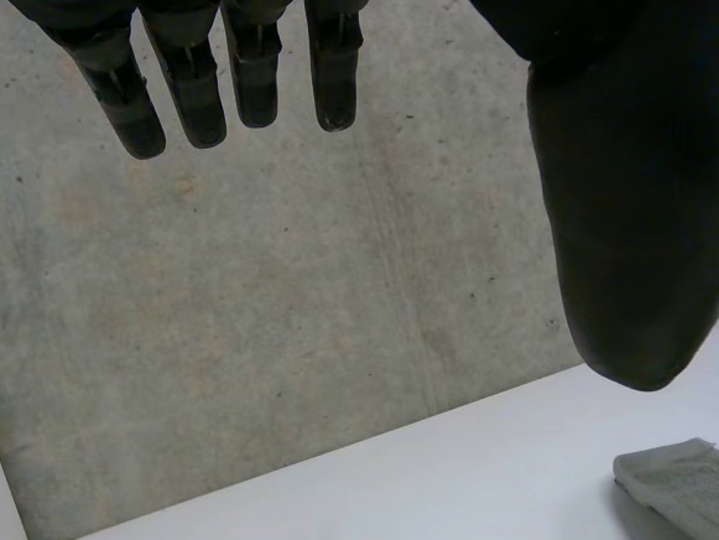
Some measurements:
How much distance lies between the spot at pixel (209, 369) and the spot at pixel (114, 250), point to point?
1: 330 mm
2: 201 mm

2: 201 mm

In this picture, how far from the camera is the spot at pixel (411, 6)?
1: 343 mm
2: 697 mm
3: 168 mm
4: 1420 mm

2: 697 mm

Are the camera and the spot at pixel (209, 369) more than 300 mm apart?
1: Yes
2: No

1: Yes

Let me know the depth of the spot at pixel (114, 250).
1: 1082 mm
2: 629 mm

2: 629 mm

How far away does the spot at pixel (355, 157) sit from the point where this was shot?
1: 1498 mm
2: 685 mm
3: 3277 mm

2: 685 mm

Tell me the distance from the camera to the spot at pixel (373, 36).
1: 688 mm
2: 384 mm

1: 688 mm

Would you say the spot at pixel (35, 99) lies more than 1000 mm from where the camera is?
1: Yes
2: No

2: No

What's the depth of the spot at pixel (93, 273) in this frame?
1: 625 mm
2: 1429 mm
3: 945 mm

1: 625 mm

